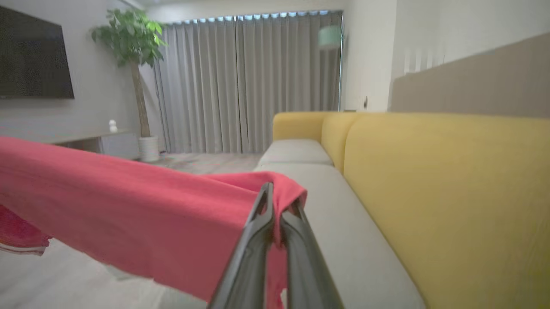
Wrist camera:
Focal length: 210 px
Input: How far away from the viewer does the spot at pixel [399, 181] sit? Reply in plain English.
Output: Roughly 2 feet from the viewpoint.
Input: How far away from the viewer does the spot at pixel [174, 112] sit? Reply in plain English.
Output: Roughly 11 feet from the viewpoint.
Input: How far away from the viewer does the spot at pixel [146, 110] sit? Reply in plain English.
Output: Roughly 10 feet from the viewpoint.
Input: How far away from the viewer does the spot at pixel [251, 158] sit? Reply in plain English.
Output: Roughly 10 feet from the viewpoint.
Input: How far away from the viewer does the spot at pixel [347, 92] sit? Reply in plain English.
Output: Roughly 9 feet from the viewpoint.
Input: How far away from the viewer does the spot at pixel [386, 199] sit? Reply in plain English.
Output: Roughly 2 feet from the viewpoint.
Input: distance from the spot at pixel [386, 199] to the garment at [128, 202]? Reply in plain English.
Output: About 2 feet apart.
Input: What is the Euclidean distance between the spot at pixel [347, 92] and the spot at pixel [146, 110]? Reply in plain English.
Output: Best guess: 9 feet.
